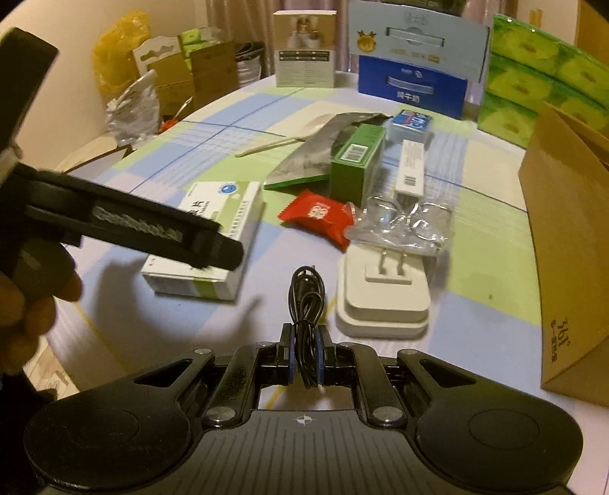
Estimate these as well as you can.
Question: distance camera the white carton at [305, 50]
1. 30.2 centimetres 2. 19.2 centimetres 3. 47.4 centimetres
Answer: 3. 47.4 centimetres

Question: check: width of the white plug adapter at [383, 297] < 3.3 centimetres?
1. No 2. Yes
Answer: 1. No

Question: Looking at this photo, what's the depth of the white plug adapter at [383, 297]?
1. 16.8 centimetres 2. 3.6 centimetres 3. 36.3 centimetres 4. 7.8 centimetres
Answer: 1. 16.8 centimetres

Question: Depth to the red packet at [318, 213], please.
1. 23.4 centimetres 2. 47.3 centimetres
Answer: 1. 23.4 centimetres

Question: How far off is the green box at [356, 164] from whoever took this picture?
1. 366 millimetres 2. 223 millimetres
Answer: 2. 223 millimetres

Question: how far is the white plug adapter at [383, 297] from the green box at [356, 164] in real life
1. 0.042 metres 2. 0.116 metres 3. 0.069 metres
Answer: 2. 0.116 metres

